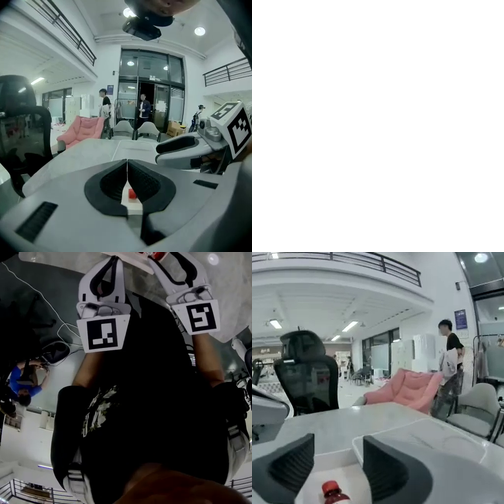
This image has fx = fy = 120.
The spot at pixel column 311, row 391 or the spot at pixel column 335, row 287, which one's closer? the spot at pixel column 311, row 391
Need depth of the pink sofa at pixel column 406, row 388 from the camera. 158 centimeters
is the camera less than 810 centimeters away from the spot at pixel column 385, row 333 yes
Camera-wise, the spot at pixel column 367, row 372 or the black office chair at pixel column 306, row 380, which is closer? the black office chair at pixel column 306, row 380
How far away from the viewer does the spot at pixel column 342, row 273 sit? 167 centimeters
What is the depth value of the spot at pixel column 403, row 409? 66 centimeters
